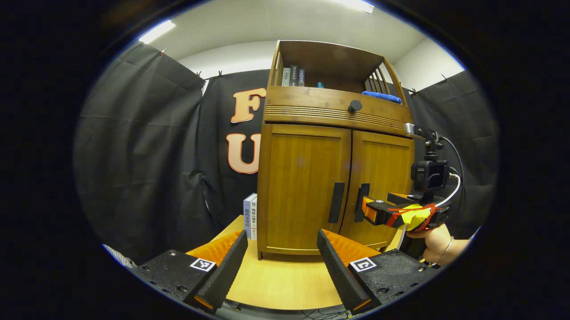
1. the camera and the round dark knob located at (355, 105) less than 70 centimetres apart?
Yes.
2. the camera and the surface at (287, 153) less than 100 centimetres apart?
Yes.
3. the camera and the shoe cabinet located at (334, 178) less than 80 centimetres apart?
Yes.
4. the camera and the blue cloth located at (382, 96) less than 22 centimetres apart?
No.
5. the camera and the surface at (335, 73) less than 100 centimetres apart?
Yes.
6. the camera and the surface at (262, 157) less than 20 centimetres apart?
No.
